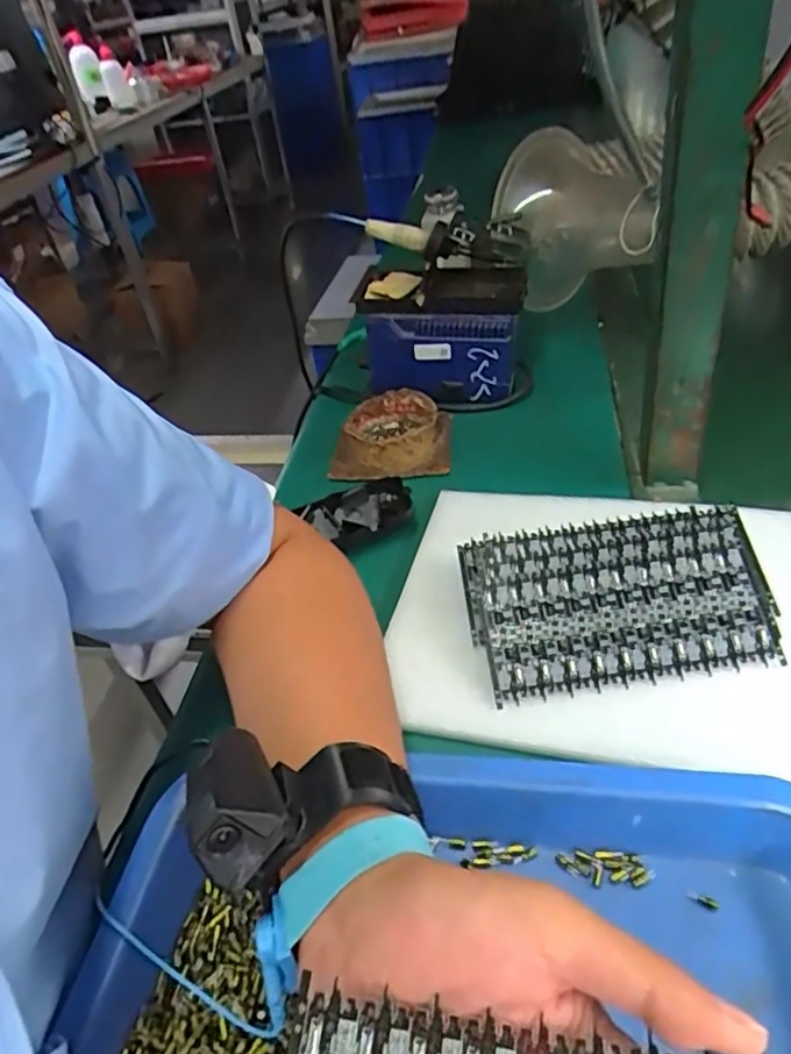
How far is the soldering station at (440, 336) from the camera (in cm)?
67.3
